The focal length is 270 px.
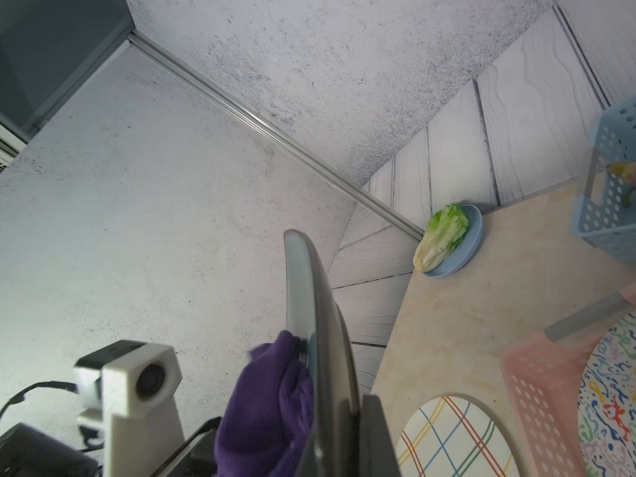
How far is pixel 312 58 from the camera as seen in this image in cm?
53.8

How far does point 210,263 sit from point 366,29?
0.535m

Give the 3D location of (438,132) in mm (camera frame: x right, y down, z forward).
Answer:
(251, -203, 546)

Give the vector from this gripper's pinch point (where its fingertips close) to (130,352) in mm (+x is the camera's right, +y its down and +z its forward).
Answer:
(-129, 14, 88)

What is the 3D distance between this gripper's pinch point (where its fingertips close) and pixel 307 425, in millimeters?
34

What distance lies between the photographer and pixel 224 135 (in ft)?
2.317

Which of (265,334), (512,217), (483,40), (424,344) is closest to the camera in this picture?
(483,40)

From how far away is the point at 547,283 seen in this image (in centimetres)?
39.1

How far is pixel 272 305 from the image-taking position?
66.7 cm

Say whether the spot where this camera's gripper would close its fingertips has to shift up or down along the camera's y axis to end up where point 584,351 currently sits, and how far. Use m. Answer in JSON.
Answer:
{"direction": "down", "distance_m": 0.065}

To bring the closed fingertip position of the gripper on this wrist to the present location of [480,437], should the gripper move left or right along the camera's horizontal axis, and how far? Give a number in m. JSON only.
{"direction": "right", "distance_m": 0.236}

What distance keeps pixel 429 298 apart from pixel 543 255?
0.263m

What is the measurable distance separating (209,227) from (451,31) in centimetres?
58.7

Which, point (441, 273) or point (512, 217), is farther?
point (441, 273)

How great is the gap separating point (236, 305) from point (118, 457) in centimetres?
49.1

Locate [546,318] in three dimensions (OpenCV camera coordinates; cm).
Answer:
(33.9, 11.1, 36.5)

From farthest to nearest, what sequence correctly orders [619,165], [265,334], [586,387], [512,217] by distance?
[265,334] > [512,217] > [619,165] > [586,387]

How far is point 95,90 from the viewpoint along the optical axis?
624mm

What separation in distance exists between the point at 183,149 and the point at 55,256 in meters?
0.316

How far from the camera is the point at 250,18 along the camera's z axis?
0.522m

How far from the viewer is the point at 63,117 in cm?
59.4

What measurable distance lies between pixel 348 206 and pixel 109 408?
69.2cm

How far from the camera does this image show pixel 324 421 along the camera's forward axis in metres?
0.071

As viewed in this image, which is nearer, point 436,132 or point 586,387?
point 586,387

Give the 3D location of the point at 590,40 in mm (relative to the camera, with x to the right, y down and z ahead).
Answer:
(347, -235, 327)

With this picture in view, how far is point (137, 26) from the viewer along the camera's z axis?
2.114 ft

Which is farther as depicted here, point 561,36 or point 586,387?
point 561,36
